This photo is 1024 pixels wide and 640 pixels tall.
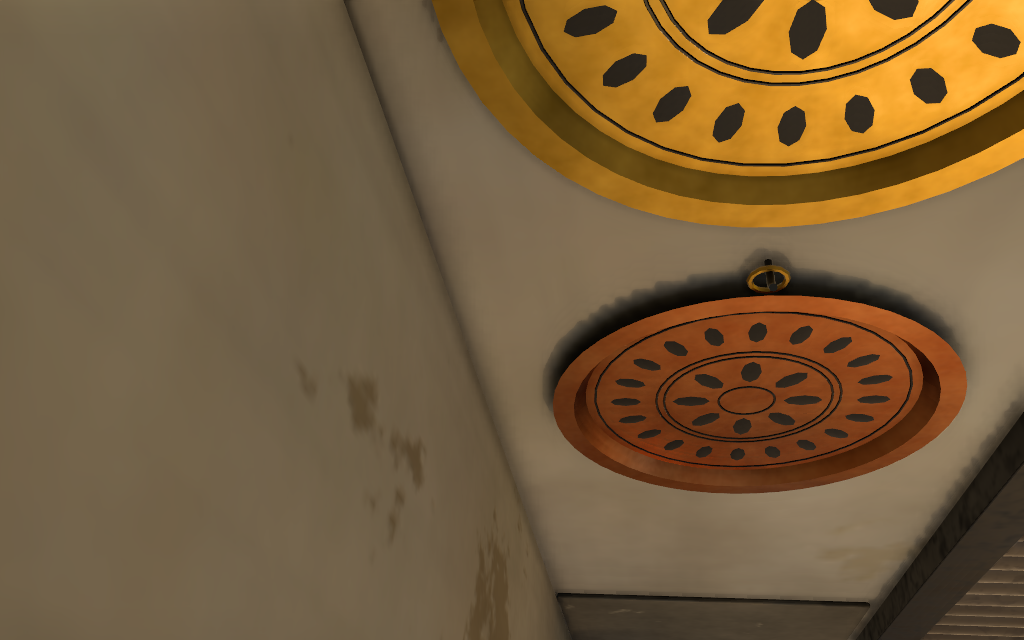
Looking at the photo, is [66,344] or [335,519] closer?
[66,344]

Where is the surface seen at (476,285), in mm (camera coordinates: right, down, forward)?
(-38, -37, 849)

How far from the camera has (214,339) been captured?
0.394 meters

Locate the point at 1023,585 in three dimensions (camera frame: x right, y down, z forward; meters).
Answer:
(0.890, 0.462, 1.383)

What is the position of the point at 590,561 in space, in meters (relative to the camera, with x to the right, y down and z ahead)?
(0.151, 0.464, 1.529)

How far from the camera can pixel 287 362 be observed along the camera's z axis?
0.473 metres

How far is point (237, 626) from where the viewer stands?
0.408 meters

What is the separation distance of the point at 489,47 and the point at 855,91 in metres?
0.281

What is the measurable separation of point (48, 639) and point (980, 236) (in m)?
0.770

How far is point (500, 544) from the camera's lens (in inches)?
43.83

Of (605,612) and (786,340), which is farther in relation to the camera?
(605,612)

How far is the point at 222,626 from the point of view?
0.394 meters

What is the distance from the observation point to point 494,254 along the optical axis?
31.70 inches

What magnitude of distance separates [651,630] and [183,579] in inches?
65.71

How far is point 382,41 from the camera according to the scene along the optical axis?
60.9 cm

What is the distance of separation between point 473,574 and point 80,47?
76.5 centimetres

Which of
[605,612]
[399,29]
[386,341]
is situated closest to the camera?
[399,29]

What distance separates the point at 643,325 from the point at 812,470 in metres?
0.436

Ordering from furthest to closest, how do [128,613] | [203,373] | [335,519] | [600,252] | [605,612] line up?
[605,612], [600,252], [335,519], [203,373], [128,613]

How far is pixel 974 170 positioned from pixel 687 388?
42.5 centimetres

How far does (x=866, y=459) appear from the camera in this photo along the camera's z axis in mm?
1058

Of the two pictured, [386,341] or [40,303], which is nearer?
[40,303]

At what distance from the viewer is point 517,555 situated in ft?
4.097
